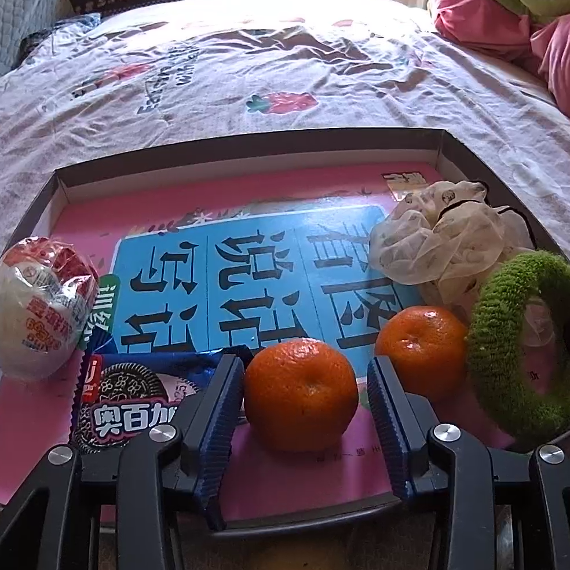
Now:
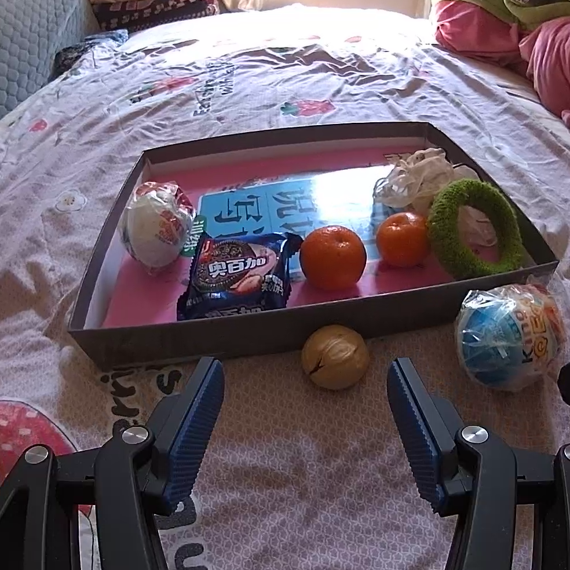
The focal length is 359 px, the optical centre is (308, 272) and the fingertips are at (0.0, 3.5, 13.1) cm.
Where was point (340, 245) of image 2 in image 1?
[311, 392]
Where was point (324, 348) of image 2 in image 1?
out of view
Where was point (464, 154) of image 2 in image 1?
[501, 183]
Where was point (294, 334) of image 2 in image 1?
[235, 542]
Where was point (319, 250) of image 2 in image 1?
[273, 397]
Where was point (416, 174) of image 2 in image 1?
[446, 234]
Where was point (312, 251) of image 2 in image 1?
[262, 395]
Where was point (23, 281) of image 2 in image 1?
out of view
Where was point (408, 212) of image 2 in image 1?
[431, 306]
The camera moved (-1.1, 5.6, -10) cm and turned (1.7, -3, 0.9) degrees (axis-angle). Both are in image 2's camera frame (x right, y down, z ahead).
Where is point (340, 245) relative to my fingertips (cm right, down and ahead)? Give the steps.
Same point in image 1: (311, 392)
Lens distortion: small
Without the rotation = (311, 392) rotated by (-1.7, 3, -0.9) degrees = (332, 404)
Shift in y = 404 − 245 = 159 px
Pixels from centre = 404 − 272 = 132 px
Depth = (focal length × move down − pixels from centre × move ahead) / shift = (359 × 5.6 − 132 × (-10)) / 159 = (2010.4 − (-1320)) / 159 = 3330.4 / 159 = 20.9 cm
Right of the camera = (x − centre x) × depth / focal length = (340 − 308) × 20.9 / 359 = 1.9 cm
Down from the camera = (y − centre y) × depth / focal length = (245 − 272) × 20.9 / 359 = -1.6 cm
Offset = (right, down, depth) − fingertips = (1.9, -1.6, 20.9) − (0.0, 3.5, 13.1) = (1.9, -5.1, 7.8) cm
Would closing now pinch that exact spot? no
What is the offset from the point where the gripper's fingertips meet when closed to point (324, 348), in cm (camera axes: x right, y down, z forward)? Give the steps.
Same point in image 1: out of view, so can't triangulate
Depth ≈ 16.9 cm
Right of the camera = (x − centre x) × depth / focal length = (324 − 308) × 16.9 / 359 = 0.8 cm
Down from the camera = (y − centre y) × depth / focal length = (348 − 272) × 16.9 / 359 = 3.6 cm
Offset = (right, down, depth) − fingertips = (0.8, 3.6, 16.9) − (0.0, 3.5, 13.1) = (0.8, 0.1, 3.8) cm
Would closing now pinch that exact spot? no
